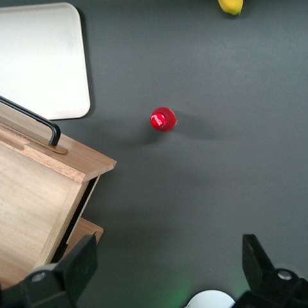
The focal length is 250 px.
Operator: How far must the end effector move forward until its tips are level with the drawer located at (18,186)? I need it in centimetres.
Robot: Around 24.4 cm.
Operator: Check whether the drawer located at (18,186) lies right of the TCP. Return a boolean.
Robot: False
